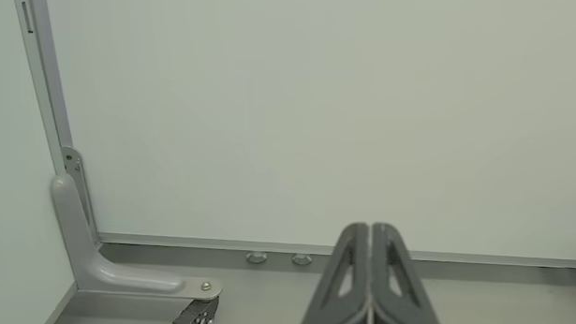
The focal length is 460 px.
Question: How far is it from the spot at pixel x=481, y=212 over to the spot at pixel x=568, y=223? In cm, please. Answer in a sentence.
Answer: The straight-line distance between the spot at pixel x=481, y=212 and the spot at pixel x=568, y=223 is 16.4 cm.

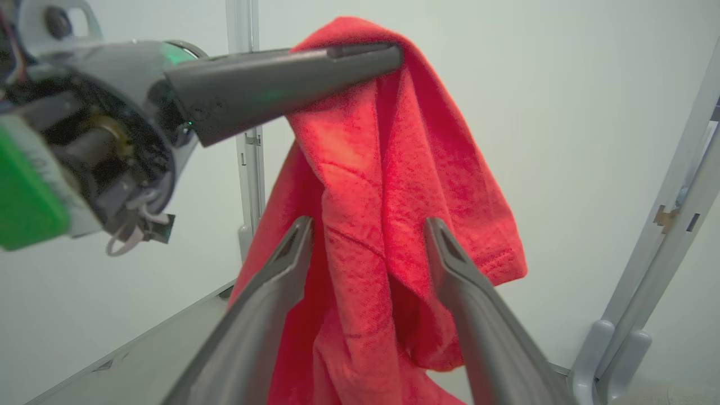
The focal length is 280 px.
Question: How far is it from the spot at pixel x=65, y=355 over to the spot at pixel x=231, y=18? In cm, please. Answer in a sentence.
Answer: The straight-line distance between the spot at pixel x=65, y=355 and the spot at pixel x=231, y=18 is 77.3 cm.

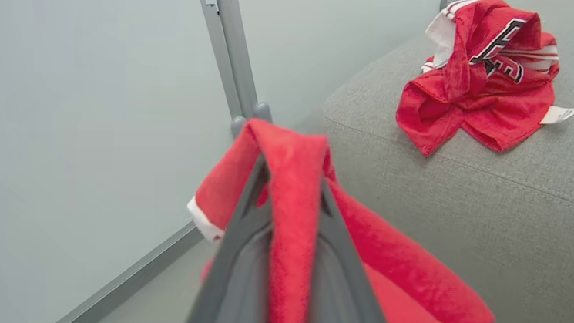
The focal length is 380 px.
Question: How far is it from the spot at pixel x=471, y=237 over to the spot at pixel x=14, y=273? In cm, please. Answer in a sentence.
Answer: The straight-line distance between the spot at pixel x=471, y=237 and the spot at pixel x=14, y=273 is 60.3 cm.

